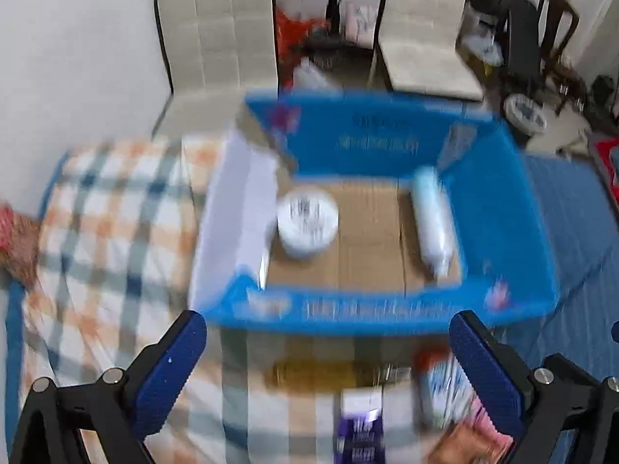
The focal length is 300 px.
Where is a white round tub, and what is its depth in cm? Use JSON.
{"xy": [308, 221], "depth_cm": 33.5}
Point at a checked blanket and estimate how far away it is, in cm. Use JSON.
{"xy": [104, 233], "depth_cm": 36.9}
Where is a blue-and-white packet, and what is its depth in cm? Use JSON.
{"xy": [440, 384], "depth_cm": 28.3}
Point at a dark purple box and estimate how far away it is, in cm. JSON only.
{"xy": [362, 447], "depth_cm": 24.9}
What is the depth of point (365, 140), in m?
0.397
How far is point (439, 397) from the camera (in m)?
0.276
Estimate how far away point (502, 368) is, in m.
0.070
